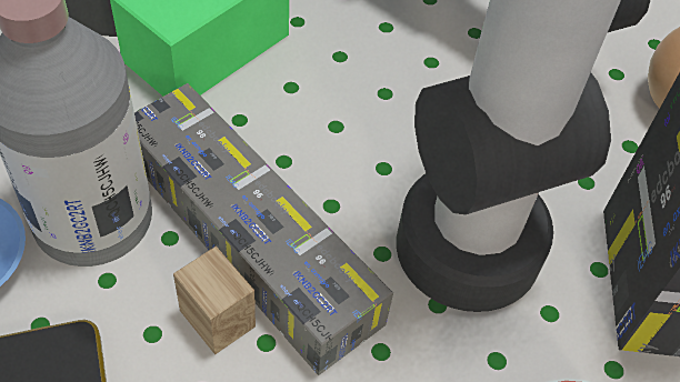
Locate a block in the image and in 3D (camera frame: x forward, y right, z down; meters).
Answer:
(202, 13), at (0.521, -0.081, -0.105)

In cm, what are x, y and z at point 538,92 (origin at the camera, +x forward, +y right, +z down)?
(36.3, 8.0, -4.0)

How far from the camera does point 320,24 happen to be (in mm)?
605

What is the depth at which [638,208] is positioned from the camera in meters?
0.468

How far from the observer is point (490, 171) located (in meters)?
0.386

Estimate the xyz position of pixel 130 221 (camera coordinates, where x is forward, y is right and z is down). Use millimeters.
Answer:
(472, -114, 17)

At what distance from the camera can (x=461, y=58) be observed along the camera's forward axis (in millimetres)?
594

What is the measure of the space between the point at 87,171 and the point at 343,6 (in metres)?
0.263

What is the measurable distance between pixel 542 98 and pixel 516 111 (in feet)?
0.043

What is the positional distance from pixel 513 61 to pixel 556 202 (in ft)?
0.635

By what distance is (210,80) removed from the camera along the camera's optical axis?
55.8 cm

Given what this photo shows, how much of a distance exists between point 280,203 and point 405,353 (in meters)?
0.103

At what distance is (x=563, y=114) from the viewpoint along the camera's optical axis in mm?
381

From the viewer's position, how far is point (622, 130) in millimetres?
566

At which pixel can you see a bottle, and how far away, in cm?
[65, 126], 39.0 cm

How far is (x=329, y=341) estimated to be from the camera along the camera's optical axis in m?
0.429
